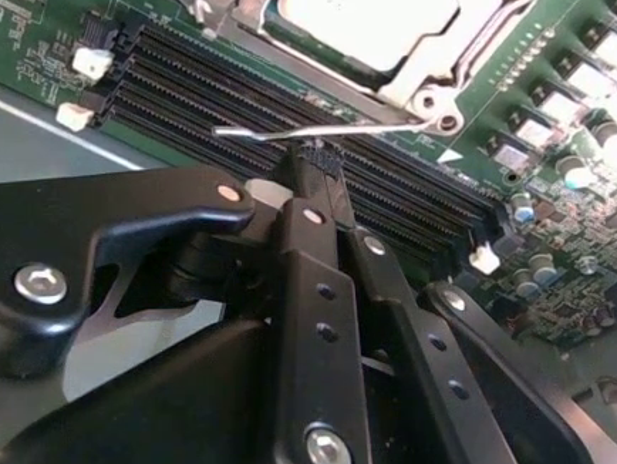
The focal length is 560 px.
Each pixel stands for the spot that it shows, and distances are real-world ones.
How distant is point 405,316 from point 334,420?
35 mm

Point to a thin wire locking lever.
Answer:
(378, 130)

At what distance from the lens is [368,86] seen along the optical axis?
0.561 ft

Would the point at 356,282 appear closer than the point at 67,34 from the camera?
Yes

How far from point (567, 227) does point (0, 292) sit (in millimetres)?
194

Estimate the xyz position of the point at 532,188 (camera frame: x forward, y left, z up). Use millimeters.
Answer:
(199, -77, 15)

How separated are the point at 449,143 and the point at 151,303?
121 millimetres

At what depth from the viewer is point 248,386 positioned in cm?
7.7

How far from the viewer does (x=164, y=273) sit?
0.107 metres

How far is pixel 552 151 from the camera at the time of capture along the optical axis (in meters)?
0.189

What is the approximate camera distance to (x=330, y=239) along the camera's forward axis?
0.117 meters

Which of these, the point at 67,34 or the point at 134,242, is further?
the point at 67,34

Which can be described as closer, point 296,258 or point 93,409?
point 93,409

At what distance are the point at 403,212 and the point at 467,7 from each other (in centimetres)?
7.5

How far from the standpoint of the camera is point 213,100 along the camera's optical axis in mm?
178

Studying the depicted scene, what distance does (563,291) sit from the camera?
9.09 inches

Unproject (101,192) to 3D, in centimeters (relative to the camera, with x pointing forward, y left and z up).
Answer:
(9.3, 3.5, 0.7)

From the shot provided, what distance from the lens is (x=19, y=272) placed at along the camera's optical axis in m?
0.070
